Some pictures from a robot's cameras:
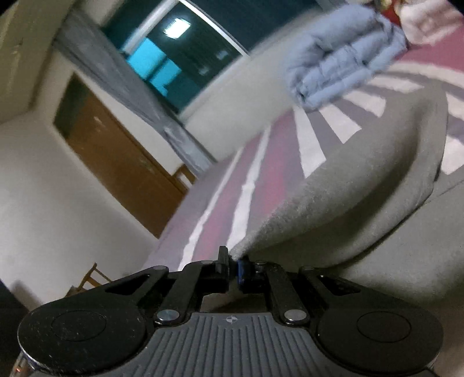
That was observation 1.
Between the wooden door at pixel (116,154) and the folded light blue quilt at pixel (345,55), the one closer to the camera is the folded light blue quilt.
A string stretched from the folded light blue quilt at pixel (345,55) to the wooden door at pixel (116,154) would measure 7 ft.
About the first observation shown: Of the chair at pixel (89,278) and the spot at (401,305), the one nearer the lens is the spot at (401,305).
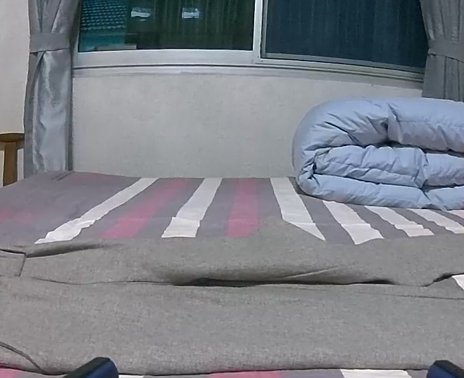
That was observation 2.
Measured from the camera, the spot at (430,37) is 6 ft away.
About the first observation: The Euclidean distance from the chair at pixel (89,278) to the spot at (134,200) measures 3 ft.
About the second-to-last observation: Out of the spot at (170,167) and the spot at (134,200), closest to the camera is the spot at (170,167).
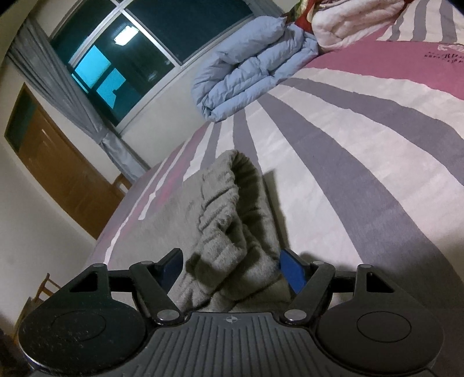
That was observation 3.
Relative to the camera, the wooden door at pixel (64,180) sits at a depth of 6 ft.
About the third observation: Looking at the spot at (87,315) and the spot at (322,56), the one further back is the spot at (322,56).
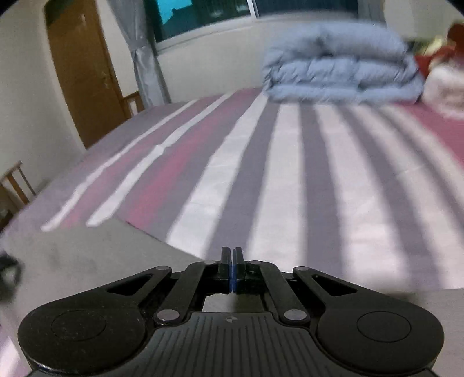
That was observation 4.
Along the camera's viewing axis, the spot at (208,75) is 5 ft out.
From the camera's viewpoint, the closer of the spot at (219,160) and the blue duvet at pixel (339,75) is the spot at (219,160).
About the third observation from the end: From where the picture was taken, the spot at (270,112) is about 6 ft away.
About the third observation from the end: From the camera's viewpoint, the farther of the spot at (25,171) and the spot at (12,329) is the spot at (25,171).
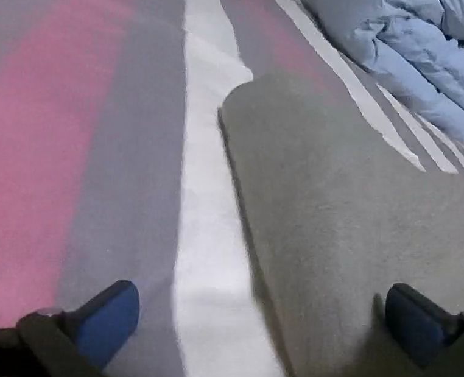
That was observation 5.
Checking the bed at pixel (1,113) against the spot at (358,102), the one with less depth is the bed at pixel (1,113).
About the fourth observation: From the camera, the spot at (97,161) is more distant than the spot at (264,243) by 1 ft.
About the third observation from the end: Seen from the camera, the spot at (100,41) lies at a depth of 4 ft.
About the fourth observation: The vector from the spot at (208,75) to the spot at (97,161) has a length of 4 ft.
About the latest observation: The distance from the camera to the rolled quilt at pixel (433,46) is 2 ft.
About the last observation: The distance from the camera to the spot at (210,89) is 1 ft.
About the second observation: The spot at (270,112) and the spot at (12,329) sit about 6 ft from each other.
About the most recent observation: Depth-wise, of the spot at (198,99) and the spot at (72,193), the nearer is the spot at (72,193).
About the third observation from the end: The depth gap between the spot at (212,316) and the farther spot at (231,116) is 2 ft.
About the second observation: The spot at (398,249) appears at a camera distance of 2 ft.
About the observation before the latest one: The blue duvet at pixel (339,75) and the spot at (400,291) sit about 2 ft from each other.
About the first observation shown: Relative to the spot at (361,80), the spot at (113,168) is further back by 5 ft.
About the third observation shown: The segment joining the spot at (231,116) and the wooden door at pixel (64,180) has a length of 7 ft.
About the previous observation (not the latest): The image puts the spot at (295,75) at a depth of 2 ft.
